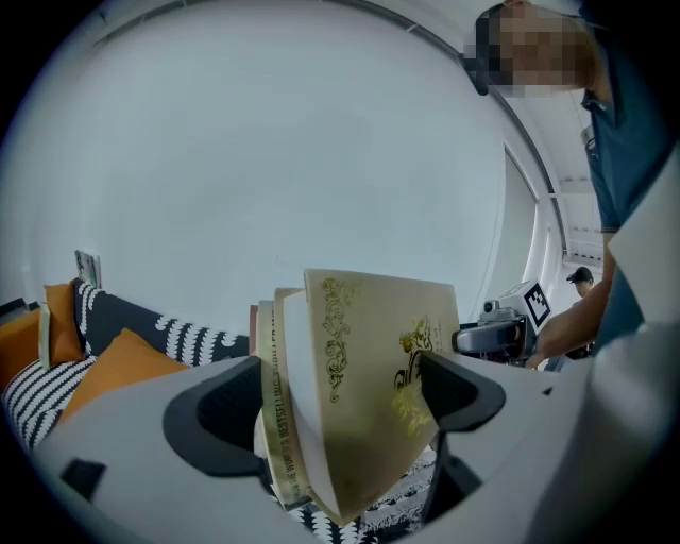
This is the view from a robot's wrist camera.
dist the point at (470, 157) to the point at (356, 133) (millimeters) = 659
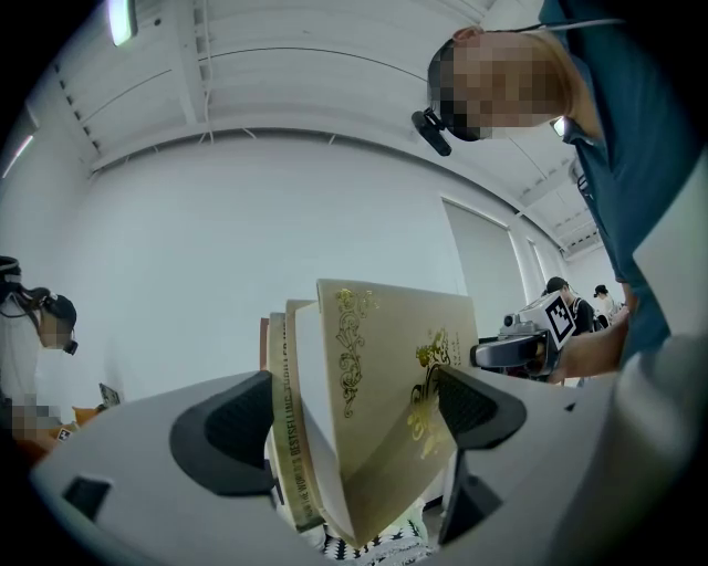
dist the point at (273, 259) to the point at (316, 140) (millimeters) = 1120
